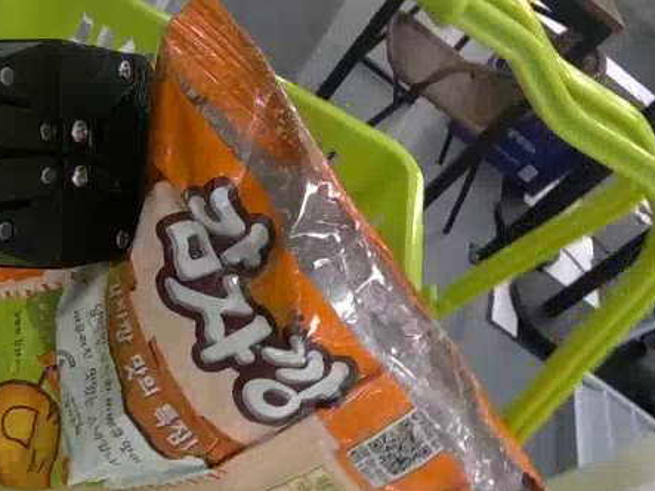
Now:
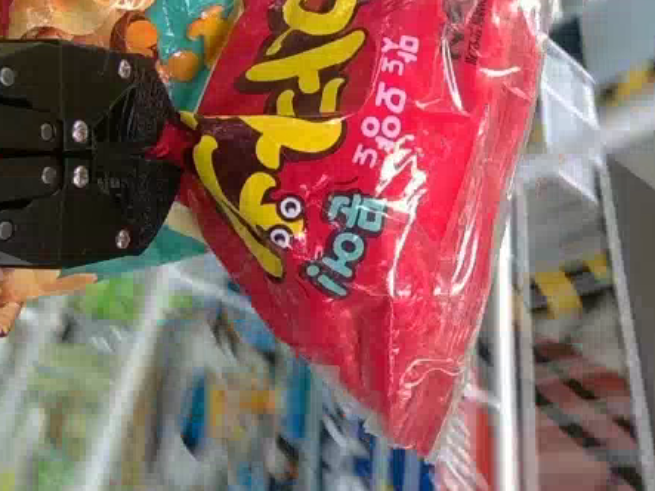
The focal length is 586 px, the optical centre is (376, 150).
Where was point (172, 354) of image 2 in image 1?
out of view
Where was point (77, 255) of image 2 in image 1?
on the gripper
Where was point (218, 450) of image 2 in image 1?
out of view
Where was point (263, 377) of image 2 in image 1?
out of view
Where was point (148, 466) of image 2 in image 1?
out of view
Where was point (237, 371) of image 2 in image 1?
out of view
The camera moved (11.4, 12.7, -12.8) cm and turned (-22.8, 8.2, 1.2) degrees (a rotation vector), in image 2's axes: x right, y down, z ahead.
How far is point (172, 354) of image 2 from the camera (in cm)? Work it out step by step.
Match in image 1: out of view, so can't triangulate
Estimated depth ≈ 44.9 cm
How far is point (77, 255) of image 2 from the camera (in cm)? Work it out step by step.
Match in image 1: it moves with the camera, so can't triangulate
Estimated depth ≈ 13.3 cm
